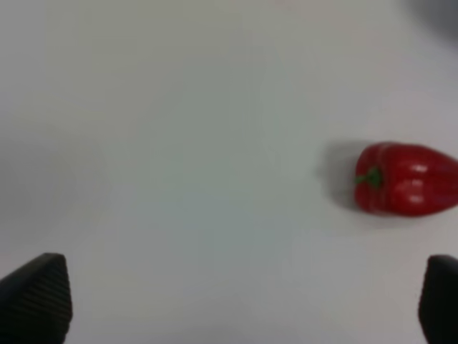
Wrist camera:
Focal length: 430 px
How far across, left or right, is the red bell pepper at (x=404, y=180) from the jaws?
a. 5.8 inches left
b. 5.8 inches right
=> b. 5.8 inches right
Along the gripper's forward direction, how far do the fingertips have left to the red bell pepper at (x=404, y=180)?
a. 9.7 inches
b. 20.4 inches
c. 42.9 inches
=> a. 9.7 inches
